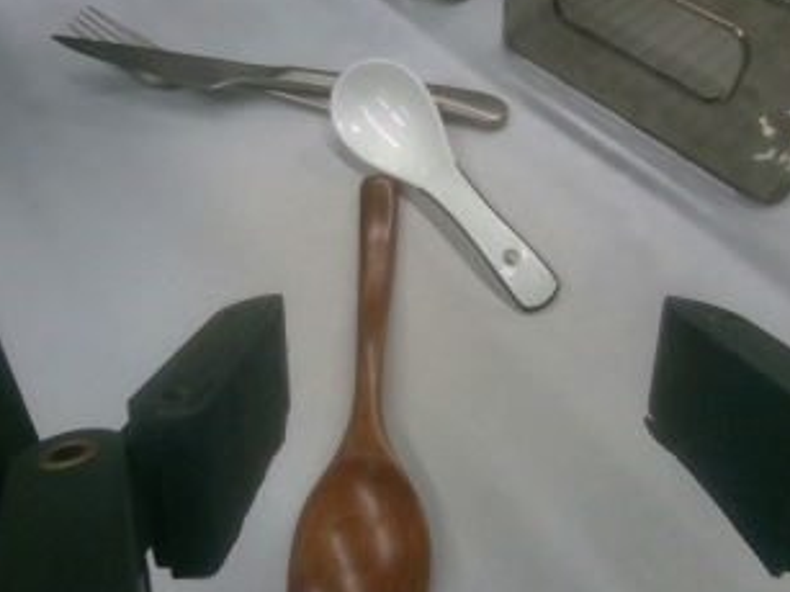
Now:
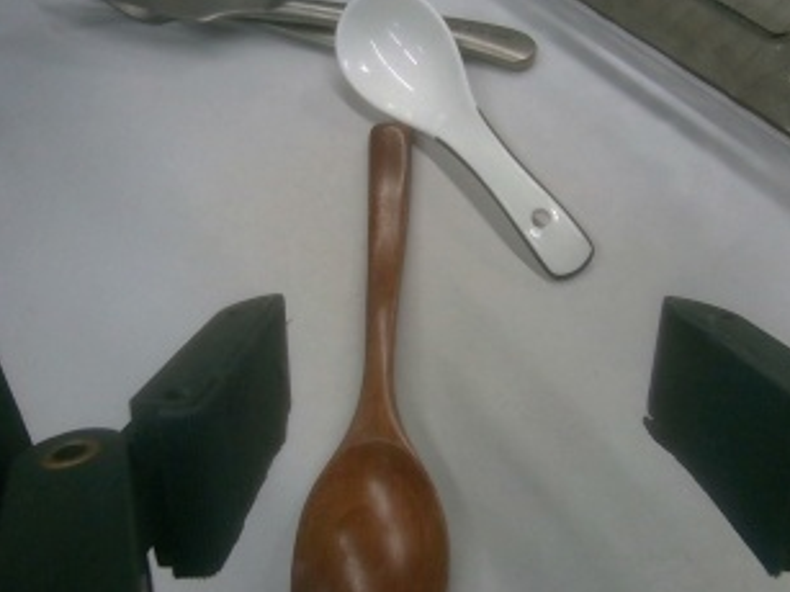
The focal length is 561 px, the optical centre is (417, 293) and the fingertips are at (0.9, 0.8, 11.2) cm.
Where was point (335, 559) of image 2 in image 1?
[329, 564]
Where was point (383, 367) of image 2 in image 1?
[371, 390]
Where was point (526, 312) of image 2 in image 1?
[500, 341]
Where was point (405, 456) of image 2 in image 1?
[391, 469]
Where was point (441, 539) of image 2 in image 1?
[424, 544]
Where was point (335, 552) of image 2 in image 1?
[329, 557]
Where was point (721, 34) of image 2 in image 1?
[667, 98]
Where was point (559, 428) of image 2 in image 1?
[532, 442]
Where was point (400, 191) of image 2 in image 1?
[387, 235]
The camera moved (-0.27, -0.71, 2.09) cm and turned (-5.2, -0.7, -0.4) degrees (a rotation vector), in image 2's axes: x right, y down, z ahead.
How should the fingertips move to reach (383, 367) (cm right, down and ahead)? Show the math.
Same point in image 1: (371, 390)
Lens distortion: small
Corrected for the turn = (371, 390) rotated by (5.2, 0.7, 0.4) degrees = (378, 338)
Shift in y = 338 - 367 = -29 px
Pixels from centre = 338 - 293 = 45 px
Depth = (focal length × move down - pixels from centre × move ahead) / shift = (561 × (-0.71) - 45 × 2.09) / (-29) = (-398.31 - 94.05) / (-29) = -492.36 / (-29) = 17.0 cm
Right of the camera = (x - centre x) × depth / focal length = (383 - 417) × 17.0 / 561 = -1.0 cm
Down from the camera = (y - centre y) × depth / focal length = (367 - 293) × 17.0 / 561 = 2.2 cm
Offset = (right, down, depth) - fingertips = (-1.0, 2.2, 17.0) - (0.9, 0.8, 11.2) = (-1.9, 1.4, 5.8) cm
Between the fingers? no
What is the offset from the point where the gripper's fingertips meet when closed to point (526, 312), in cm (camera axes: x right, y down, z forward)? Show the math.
Same point in image 1: (500, 341)
Lens distortion: small
Corrected for the turn = (500, 341) rotated by (5.2, 0.7, 0.4) degrees = (507, 291)
Shift in y = 291 - 312 = -21 px
Pixels from centre = 291 - 293 = -2 px
Depth = (focal length × move down - pixels from centre × move ahead) / shift = (561 × (-0.71) - (-2) × 2.09) / (-21) = (-398.31 - (-4.18)) / (-21) = -394.13 / (-21) = 18.8 cm
Right of the camera = (x - centre x) × depth / focal length = (526 - 417) × 18.8 / 561 = 3.7 cm
Down from the camera = (y - centre y) × depth / focal length = (312 - 293) × 18.8 / 561 = 0.6 cm
Offset = (right, down, depth) - fingertips = (3.7, 0.6, 18.8) - (0.9, 0.8, 11.2) = (2.8, -0.2, 7.6) cm
Between the fingers? no
